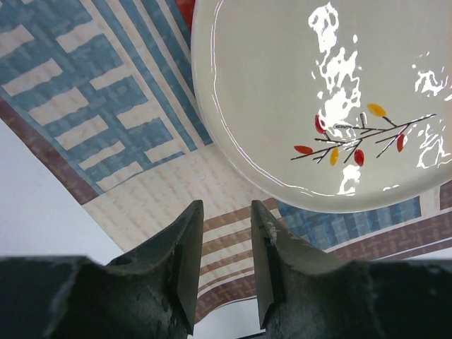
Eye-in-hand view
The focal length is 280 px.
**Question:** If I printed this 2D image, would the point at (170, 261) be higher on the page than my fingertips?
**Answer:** no

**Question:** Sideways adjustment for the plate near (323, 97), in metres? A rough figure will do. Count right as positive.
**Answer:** 0.06

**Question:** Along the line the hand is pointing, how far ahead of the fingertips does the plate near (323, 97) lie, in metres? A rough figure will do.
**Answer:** 0.05

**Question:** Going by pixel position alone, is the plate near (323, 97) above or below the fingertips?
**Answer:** above

